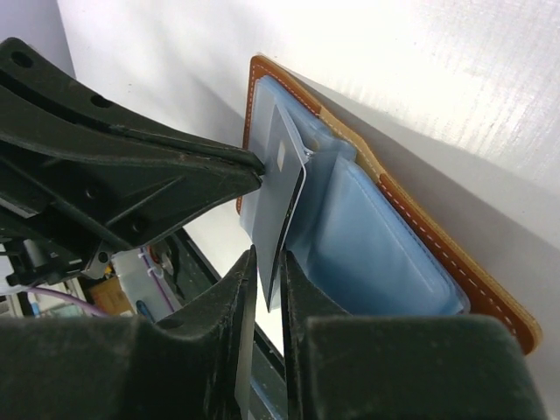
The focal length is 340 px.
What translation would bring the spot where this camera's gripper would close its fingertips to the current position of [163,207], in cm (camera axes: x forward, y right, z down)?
(3.0, -5.6, -2.2)

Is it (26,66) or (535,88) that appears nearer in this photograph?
(535,88)

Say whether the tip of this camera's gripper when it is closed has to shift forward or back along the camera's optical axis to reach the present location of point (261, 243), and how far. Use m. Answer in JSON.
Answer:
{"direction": "forward", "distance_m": 0.024}

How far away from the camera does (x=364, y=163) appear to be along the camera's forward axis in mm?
119

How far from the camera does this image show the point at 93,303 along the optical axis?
7.441 ft

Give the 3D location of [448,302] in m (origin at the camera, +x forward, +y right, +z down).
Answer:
(0.094, 0.046, 0.025)

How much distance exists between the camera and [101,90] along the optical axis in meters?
0.42

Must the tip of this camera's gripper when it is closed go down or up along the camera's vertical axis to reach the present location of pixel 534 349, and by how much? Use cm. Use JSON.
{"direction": "down", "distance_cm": 2.1}

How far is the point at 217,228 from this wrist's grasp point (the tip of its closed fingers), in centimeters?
13.6

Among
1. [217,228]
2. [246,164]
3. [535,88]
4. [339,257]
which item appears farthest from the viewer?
[217,228]

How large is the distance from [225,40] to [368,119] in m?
0.10

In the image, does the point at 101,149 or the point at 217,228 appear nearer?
the point at 101,149

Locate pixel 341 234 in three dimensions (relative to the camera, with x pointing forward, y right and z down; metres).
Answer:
(0.124, 0.021, 0.008)

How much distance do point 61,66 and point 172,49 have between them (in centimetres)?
42.9

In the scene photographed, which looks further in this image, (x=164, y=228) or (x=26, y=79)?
(x=164, y=228)

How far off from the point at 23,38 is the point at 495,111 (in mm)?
633

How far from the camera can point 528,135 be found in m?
0.09

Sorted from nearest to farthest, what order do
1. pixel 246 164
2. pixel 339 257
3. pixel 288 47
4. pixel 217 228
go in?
pixel 339 257
pixel 288 47
pixel 246 164
pixel 217 228

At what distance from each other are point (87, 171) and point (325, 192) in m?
0.11

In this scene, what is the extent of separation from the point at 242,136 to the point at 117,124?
6.8 cm

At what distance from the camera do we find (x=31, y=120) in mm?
136

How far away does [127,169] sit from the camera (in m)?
0.16

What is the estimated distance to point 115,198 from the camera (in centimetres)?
17.2

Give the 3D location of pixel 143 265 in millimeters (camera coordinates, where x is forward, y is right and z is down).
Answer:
(592, -241, 93)

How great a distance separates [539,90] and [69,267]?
0.21 m

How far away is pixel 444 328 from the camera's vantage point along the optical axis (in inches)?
1.31

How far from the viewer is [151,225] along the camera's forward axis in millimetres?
186
